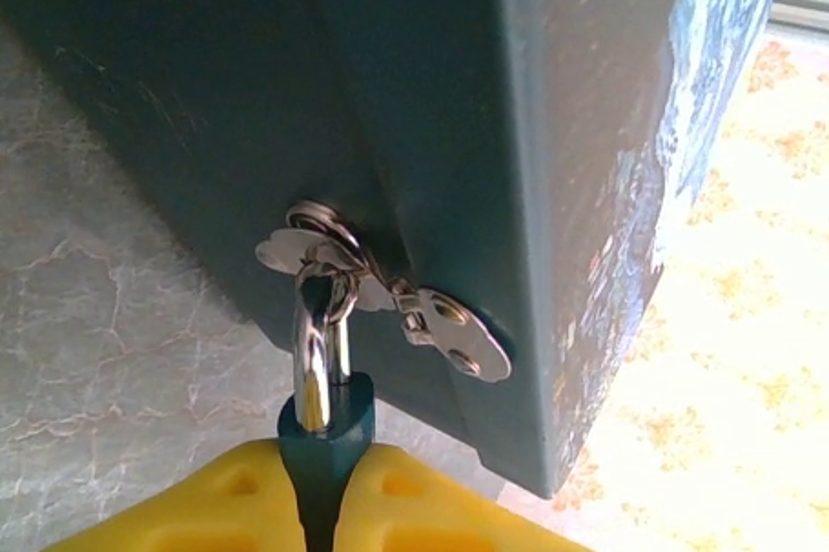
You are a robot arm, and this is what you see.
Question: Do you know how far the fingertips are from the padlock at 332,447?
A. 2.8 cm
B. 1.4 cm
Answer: B

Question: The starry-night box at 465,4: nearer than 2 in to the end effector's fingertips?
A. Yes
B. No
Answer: B

